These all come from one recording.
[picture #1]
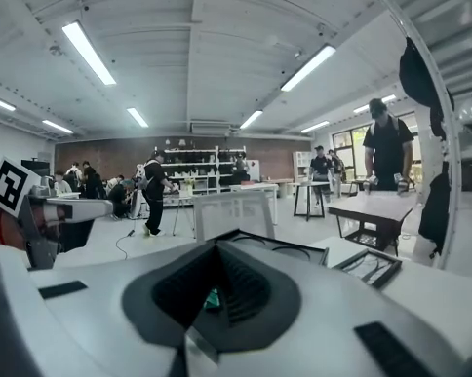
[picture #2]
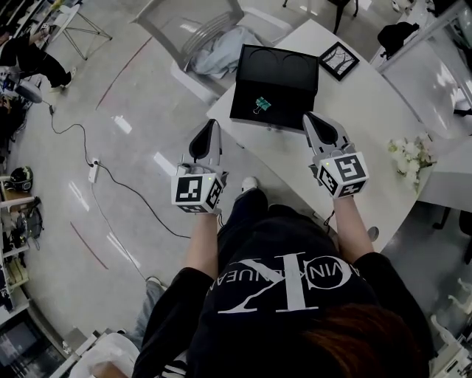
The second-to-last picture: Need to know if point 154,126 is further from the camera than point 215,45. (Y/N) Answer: Y
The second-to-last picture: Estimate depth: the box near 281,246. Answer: It's roughly 0.34 m from the lens.
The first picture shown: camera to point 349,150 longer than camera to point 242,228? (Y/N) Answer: Y
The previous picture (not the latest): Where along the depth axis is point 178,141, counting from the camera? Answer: Approximately 4.46 m.
